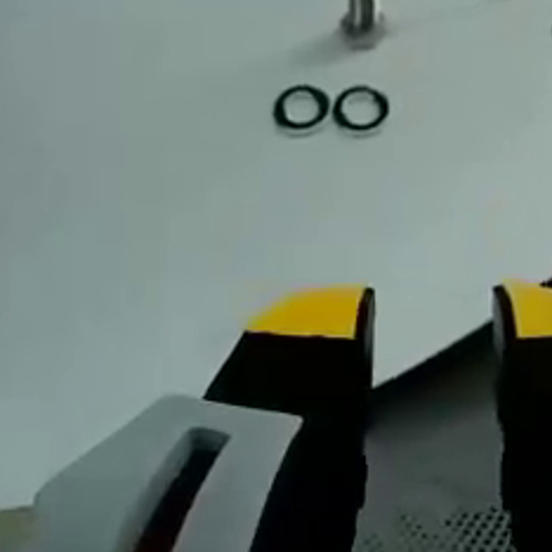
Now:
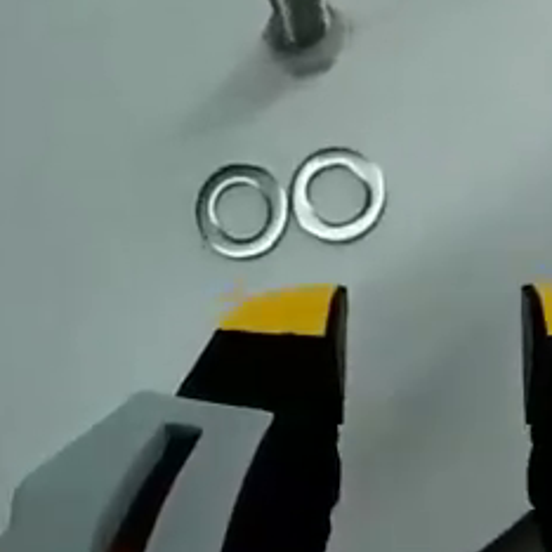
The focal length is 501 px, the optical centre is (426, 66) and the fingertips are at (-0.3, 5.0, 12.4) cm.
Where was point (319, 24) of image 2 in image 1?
[372, 19]
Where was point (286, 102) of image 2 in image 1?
[343, 61]
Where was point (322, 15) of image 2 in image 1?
[374, 14]
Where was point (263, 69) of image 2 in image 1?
[333, 41]
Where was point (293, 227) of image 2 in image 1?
[333, 123]
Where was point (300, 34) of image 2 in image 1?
[362, 21]
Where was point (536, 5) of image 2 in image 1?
[509, 37]
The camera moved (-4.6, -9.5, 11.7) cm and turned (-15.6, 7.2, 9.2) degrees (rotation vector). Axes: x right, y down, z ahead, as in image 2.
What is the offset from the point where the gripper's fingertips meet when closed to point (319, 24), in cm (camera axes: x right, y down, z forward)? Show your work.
Same point in image 1: (372, 19)
Lens distortion: small
Corrected for the turn = (372, 19) rotated by (15.6, -7.2, -9.2) degrees = (282, -113)
Disparity in y = -113 - 24 = -137 px
Pixels from centre = -113 - 66 = -179 px
Depth = (focal length × move down - pixels from centre × move ahead) / disparity = (501 × (-9.5) - (-179) × 11.7) / (-137) = (-4759.5 - (-2094.3)) / (-137) = -2665.2 / (-137) = 19.5 cm
Right of the camera = (x - centre x) × depth / focal length = (319 - 426) × 19.5 / 501 = -4.2 cm
Down from the camera = (y - centre y) × depth / focal length = (24 - 66) × 19.5 / 501 = -1.6 cm
From the fingertips = (right, down, depth) - fingertips = (-4.2, -1.6, 19.5) - (-0.3, 5.0, 12.4) = (-3.9, -6.6, 7.1) cm
Would closing now pinch that exact spot? no
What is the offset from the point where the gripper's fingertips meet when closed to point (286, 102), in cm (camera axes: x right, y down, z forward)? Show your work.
Same point in image 1: (343, 61)
Lens distortion: small
Corrected for the turn = (343, 61) rotated by (15.6, -7.2, -9.2) degrees = (261, -61)
Disparity in y = -61 - 102 = -163 px
Pixels from centre = -61 - 66 = -127 px
Depth = (focal length × move down - pixels from centre × move ahead) / disparity = (501 × (-9.5) - (-127) × 11.7) / (-163) = (-4759.5 - (-1485.9)) / (-163) = -3273.6 / (-163) = 20.1 cm
Right of the camera ≈ -5.8 cm
Down from the camera ≈ 1.5 cm
From the fingertips = (right, down, depth) - fingertips = (-5.8, 1.5, 20.1) - (-0.3, 5.0, 12.4) = (-5.5, -3.5, 7.7) cm
Would closing now pinch that exact spot? no
